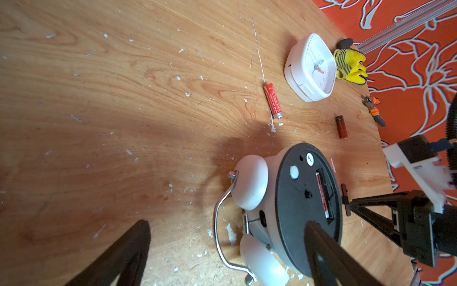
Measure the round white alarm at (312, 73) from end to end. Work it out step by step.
Actual size ≈ 9.9 cm
Endpoints: (294, 45), (328, 96)
Size in the image = sqrt((328 - 294)^2 + (96 - 45)^2) = 61 px
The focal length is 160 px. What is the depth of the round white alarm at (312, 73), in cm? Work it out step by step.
Depth = focal length * actual size / size in the image = 160 * 9.9 / 61 = 26.0 cm
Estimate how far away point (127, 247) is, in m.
0.076
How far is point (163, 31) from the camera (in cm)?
16.5
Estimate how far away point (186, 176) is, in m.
0.149
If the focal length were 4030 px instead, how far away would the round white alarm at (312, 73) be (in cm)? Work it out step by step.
Depth = focal length * actual size / size in the image = 4030 * 9.9 / 61 = 654.0 cm
